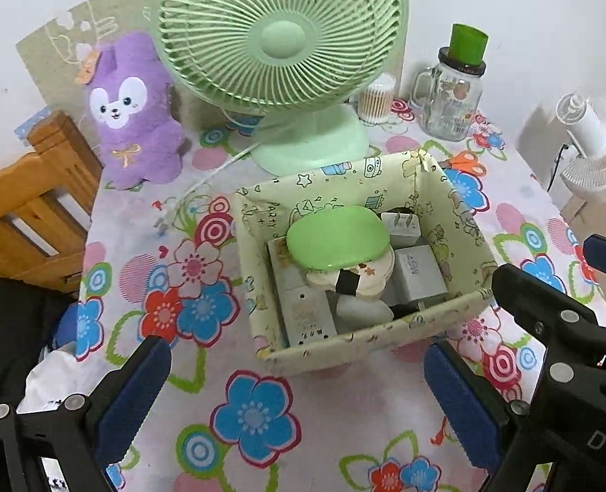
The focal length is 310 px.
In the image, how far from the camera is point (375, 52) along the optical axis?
223mm

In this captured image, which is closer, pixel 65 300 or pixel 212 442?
pixel 212 442

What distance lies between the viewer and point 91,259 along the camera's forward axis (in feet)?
1.144

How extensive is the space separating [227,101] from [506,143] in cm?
46.5

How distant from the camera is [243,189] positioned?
10.30 inches

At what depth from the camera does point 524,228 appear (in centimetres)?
33.8

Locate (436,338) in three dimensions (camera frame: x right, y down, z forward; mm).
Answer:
(136, 93, 279)

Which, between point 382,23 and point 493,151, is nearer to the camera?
point 382,23

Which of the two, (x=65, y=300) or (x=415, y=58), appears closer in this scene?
(x=415, y=58)

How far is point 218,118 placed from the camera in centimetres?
46.2

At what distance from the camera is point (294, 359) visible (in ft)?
0.637

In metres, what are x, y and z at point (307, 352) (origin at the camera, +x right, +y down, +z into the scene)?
(0.003, 0.069, 0.190)

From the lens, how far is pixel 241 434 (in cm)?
24.0

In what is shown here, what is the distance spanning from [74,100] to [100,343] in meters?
0.368

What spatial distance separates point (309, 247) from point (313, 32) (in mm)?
179

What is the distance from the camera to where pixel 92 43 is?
0.916ft

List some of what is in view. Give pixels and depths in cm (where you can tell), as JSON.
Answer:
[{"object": "purple plush", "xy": [134, 113], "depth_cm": 32.1}, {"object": "wooden chair", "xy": [5, 212]}, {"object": "green flat case", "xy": [337, 238], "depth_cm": 26.8}, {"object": "pale yellow cartoon-print fabric box", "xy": [372, 341], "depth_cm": 19.5}]

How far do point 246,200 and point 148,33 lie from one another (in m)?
0.297
